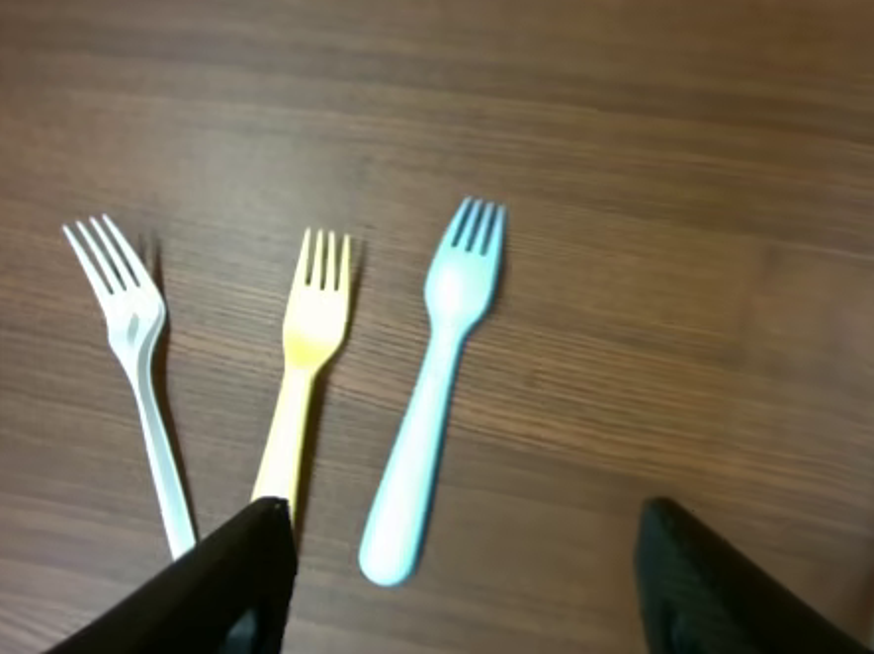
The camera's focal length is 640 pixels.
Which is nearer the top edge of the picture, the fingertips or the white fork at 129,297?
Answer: the white fork at 129,297
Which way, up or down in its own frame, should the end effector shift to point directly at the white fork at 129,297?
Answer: down
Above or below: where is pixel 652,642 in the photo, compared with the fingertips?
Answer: below
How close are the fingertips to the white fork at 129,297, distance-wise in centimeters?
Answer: ~23.0 cm
